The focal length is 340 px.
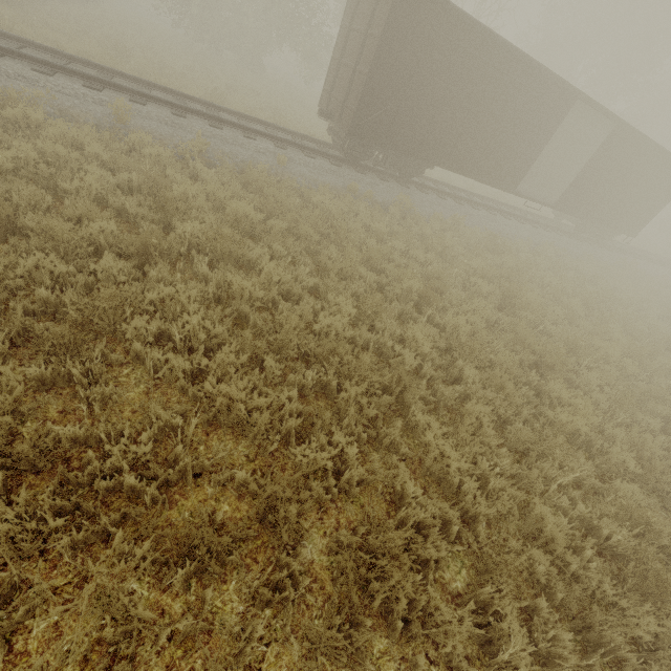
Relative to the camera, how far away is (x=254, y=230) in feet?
22.3

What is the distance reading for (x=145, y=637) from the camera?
7.97 feet

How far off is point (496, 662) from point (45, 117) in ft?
38.4

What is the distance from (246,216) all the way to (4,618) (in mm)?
6781

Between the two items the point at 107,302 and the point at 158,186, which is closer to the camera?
the point at 107,302

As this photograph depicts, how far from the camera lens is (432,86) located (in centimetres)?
1019

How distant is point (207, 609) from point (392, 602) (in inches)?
60.9

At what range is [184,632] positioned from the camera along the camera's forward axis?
242 cm

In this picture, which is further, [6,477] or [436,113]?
[436,113]

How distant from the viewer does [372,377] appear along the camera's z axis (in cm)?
484

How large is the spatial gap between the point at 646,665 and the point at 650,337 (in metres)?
11.0

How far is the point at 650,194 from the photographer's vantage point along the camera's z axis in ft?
55.0

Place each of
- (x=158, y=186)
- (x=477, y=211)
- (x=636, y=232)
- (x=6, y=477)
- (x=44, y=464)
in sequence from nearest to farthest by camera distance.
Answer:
(x=6, y=477)
(x=44, y=464)
(x=158, y=186)
(x=477, y=211)
(x=636, y=232)

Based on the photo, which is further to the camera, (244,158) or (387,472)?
(244,158)

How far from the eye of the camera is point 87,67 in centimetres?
955

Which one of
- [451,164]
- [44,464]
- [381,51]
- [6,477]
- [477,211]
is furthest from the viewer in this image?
[477,211]

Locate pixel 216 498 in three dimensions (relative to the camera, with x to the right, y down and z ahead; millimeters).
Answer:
(-1158, 1587, 3266)

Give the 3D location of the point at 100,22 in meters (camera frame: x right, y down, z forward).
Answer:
(-12.19, -16.21, 17.38)

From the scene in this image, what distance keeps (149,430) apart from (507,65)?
45.2 ft

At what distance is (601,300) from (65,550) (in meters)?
15.5

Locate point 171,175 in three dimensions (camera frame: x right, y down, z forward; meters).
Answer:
(-3.48, -3.40, 7.12)

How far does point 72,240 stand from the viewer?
174 inches

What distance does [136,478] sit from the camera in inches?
123
